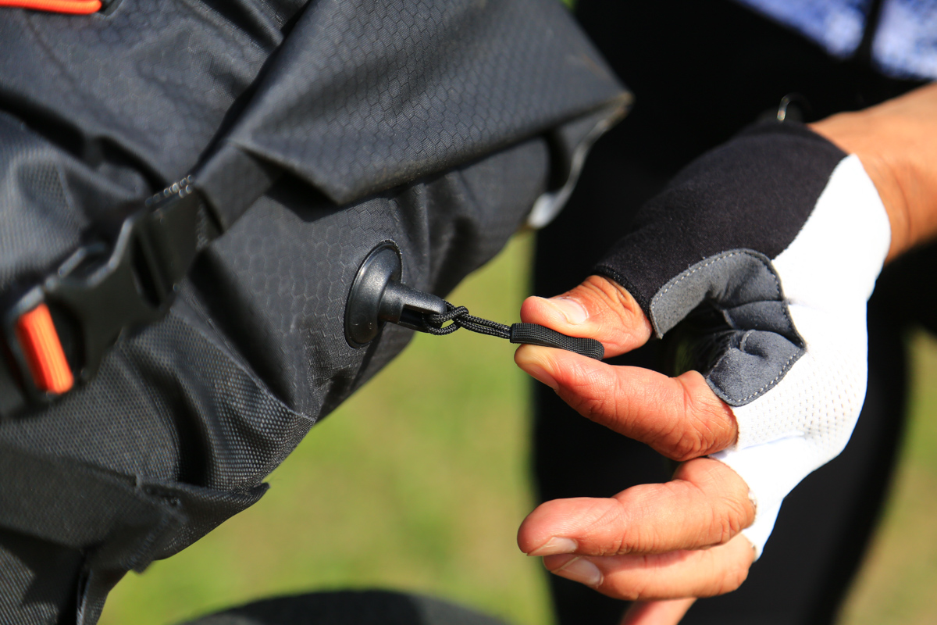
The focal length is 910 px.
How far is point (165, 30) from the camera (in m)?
0.23
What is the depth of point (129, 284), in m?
0.20
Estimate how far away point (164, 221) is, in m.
0.21
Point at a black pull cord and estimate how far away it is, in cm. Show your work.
Position in the image: (511, 332)
Endpoints: (422, 316), (604, 348)
Size in pixels = sqrt((604 - 422)**2 + (348 - 316)**2) = 185 px
Actual size ~ 5.2 cm
Distance = focal length * actual size / size in pixels = 910 * 5.2 / 185 = 25.6 cm
